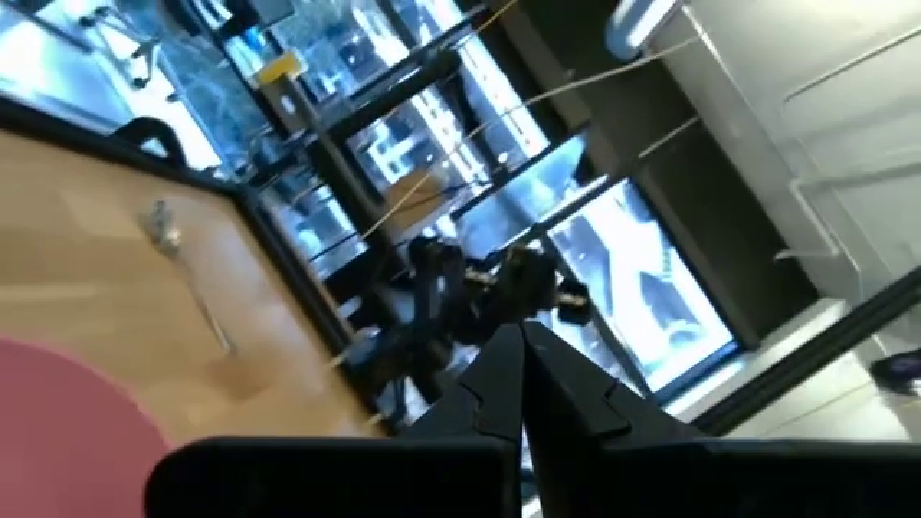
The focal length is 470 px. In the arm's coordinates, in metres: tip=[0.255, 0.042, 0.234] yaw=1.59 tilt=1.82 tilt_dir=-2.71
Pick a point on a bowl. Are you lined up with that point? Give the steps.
Bowl: pixel (69, 438)
Going straight down, the gripper lands: below the image
Error right in the image ≈ -0.066 m
Error up in the image ≈ 0.117 m
Image right, in the arm's axes = (cos(yaw), sin(yaw)) = (cos(1.59), sin(1.59)) = (-0.019, 1.000)
Image up, in the arm's axes = (-sin(yaw), cos(yaw)) = (-1.000, -0.019)
Move = error right · image right + error up · image up = -0.066 · (-0.019, 1.000) + 0.117 · (-1.000, -0.019) = (-0.116, -0.068) m
Goal = tip + move = (0.255, 0.042) + (-0.116, -0.068) = (0.139, -0.026) m
Length of the move = √((-0.116)² + (-0.068)²) = 0.134 m
Lined up (within 0.02 m)? 0.134 ≥ 0.02, so no
